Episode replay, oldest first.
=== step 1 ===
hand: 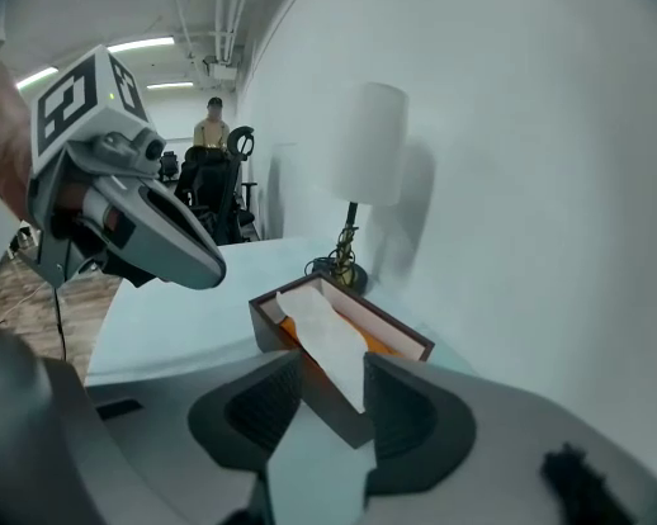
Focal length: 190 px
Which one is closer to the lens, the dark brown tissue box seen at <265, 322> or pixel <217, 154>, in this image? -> dark brown tissue box seen at <265, 322>
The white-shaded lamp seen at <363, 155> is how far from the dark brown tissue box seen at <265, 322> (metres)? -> 0.258
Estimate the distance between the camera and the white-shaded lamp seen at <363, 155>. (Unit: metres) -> 0.245
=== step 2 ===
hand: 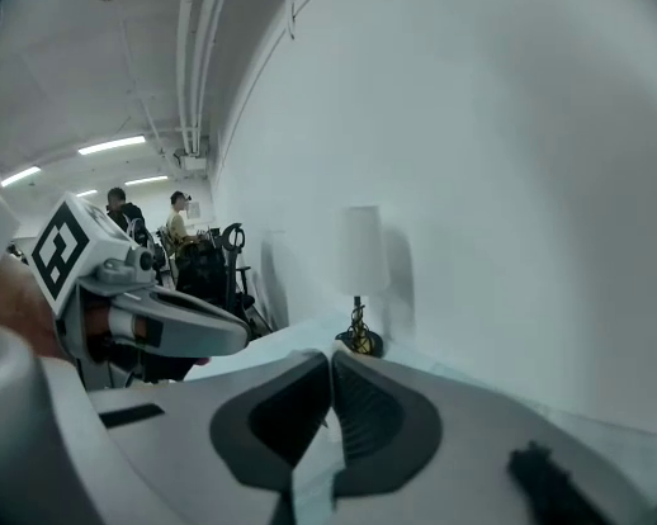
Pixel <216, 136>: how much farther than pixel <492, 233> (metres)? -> 2.282
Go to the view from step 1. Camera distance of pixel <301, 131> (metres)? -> 0.751
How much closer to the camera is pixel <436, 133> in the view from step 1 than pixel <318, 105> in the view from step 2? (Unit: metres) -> 0.295
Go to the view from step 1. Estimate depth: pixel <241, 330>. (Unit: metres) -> 0.300
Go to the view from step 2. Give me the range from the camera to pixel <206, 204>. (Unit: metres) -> 4.592
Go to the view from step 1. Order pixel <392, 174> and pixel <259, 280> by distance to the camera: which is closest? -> pixel <392, 174>
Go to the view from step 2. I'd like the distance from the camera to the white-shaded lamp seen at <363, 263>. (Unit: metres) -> 0.372
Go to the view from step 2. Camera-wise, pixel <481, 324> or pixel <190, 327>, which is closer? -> pixel <190, 327>
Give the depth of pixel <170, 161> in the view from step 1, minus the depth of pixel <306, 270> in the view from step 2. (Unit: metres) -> 2.529
